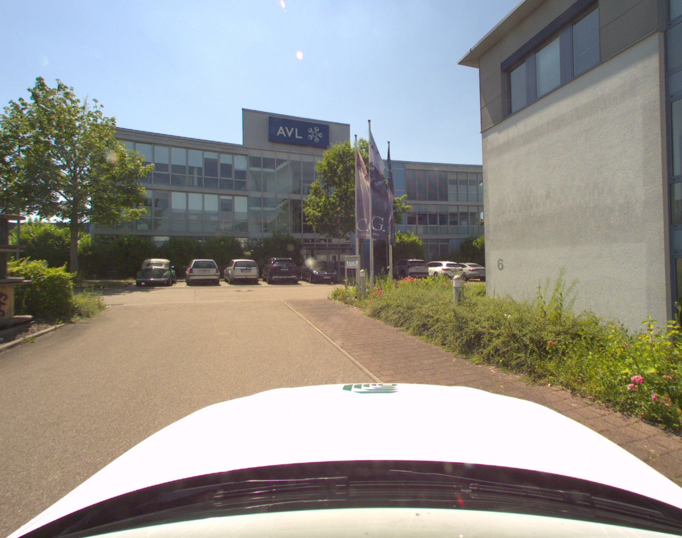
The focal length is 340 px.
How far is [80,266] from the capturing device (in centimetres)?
2220

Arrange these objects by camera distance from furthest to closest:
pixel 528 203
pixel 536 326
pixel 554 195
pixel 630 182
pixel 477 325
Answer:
pixel 528 203 → pixel 554 195 → pixel 630 182 → pixel 477 325 → pixel 536 326

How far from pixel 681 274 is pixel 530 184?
14.4 feet

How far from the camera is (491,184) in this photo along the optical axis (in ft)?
37.9

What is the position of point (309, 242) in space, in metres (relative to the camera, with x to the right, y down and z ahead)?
(-3.04, -2.66, 34.24)

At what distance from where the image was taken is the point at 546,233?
935 centimetres

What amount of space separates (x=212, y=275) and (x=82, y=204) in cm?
813

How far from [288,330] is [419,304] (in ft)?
9.75

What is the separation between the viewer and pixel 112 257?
23.3 metres

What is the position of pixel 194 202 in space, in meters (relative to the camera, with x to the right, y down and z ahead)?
(-12.00, -5.46, 28.64)

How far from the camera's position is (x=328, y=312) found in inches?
379

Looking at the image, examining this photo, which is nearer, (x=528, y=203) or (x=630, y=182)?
(x=630, y=182)

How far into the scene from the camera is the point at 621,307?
739cm

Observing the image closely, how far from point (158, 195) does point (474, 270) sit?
1024 inches

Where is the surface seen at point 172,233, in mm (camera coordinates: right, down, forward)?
(-13265, -2797, 27709)

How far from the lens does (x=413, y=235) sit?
3463 centimetres

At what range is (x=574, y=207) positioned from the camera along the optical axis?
846 centimetres

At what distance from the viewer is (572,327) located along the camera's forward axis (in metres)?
4.70

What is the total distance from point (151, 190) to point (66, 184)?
22.3ft

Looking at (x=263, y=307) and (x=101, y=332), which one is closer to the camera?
(x=101, y=332)

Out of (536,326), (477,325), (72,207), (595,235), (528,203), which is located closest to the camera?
(536,326)

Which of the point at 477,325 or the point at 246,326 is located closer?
the point at 477,325

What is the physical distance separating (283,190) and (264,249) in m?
8.24
